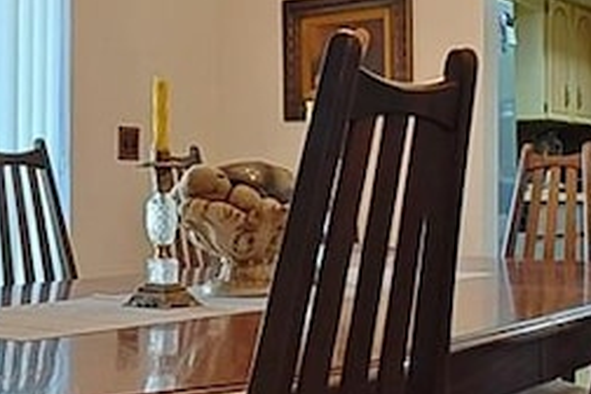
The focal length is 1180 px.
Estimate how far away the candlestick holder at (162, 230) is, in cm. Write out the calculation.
Endpoints: (158, 150), (158, 310)
True span ≈ 30.0 cm
Span in the image = 310 - 150 = 160 px
Distance = focal length × true span / span in the image = 1180 × 30.0 / 160 = 221.2 cm
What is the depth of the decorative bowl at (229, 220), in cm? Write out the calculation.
Endpoints: (236, 162), (236, 292)
True span ≈ 24.5 cm
Span in the image = 292 - 162 = 130 px
Distance = focal length × true span / span in the image = 1180 × 24.5 / 130 = 222.4 cm
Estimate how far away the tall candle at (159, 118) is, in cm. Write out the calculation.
Endpoints: (160, 77), (160, 158)
True span ≈ 15.1 cm
Span in the image = 158 - 77 = 81 px
Distance = focal length × true span / span in the image = 1180 × 15.1 / 81 = 220.0 cm
